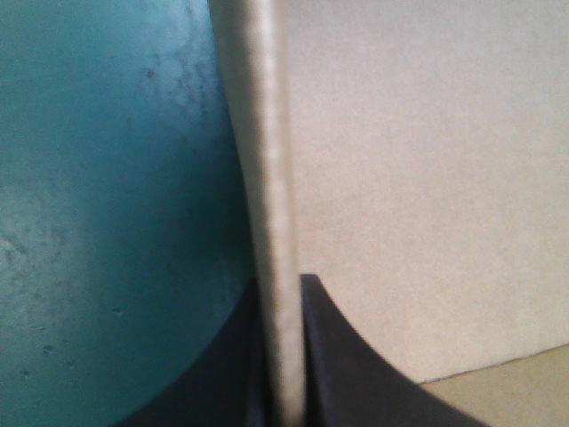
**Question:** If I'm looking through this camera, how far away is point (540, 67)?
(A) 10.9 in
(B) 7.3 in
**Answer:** B

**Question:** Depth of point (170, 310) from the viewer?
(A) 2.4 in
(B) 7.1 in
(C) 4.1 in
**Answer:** B

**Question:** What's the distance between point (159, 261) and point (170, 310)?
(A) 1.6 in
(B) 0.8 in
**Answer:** B

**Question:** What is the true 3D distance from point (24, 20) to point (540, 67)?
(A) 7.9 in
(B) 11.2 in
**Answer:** A

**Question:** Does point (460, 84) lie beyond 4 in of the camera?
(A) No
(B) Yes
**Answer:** B

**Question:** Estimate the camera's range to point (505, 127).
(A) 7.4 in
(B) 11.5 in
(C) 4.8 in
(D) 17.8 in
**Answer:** A

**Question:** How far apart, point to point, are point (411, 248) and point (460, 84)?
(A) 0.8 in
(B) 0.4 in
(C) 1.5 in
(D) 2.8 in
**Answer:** D

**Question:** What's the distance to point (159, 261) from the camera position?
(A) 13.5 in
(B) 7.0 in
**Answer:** B

